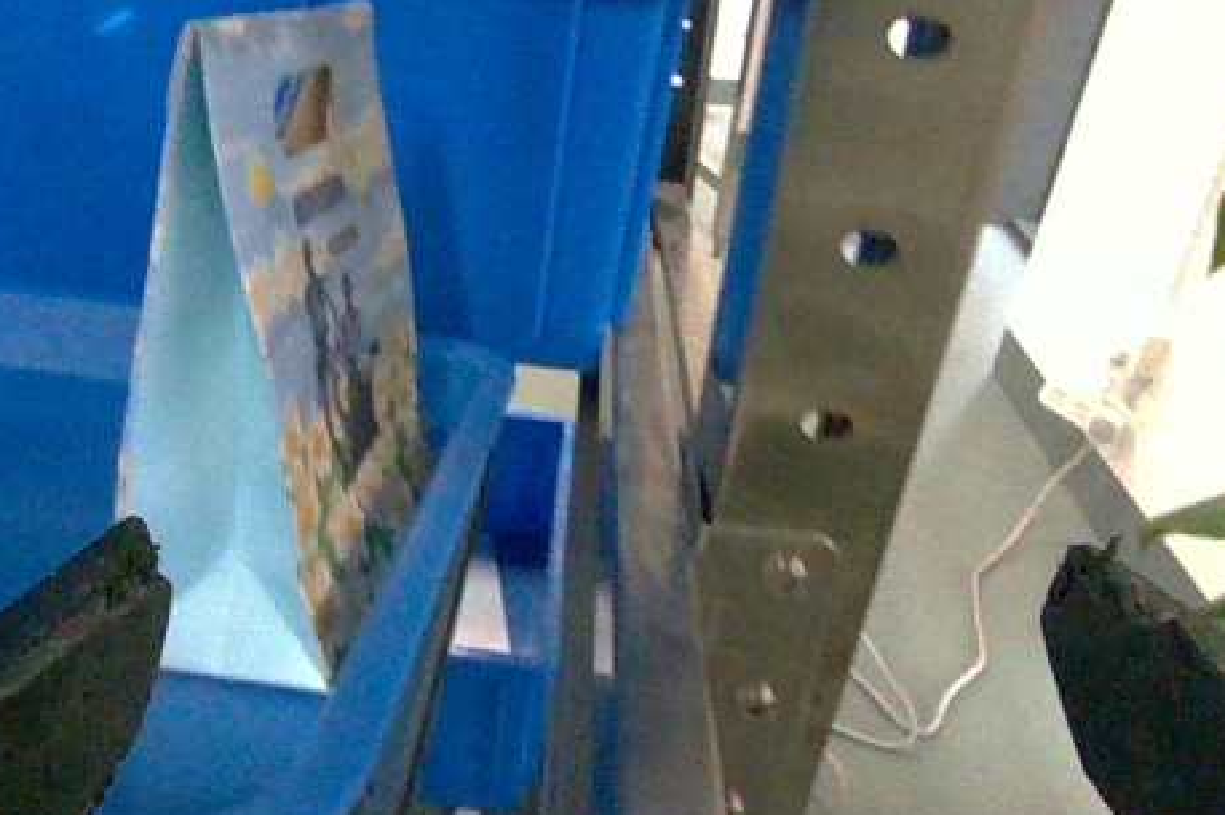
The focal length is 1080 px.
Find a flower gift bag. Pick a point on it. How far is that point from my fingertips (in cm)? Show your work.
Where the fingertips would meet: at (606, 561), depth ≈ 10.1 cm
Flower gift bag: at (271, 447), depth ≈ 24.8 cm
Forward = object depth - fingertip depth = 24.8 - 10.1 = 14.7 cm
Right of the fingertips ≈ -6.4 cm
Down from the fingertips ≈ 0.7 cm
Total distance = √(forward² + right² + down²) = √(14.7² + (-6.4)² + 0.7²) = 16.0 cm
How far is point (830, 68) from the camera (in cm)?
23.0
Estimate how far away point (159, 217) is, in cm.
22.1
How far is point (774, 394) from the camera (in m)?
0.270
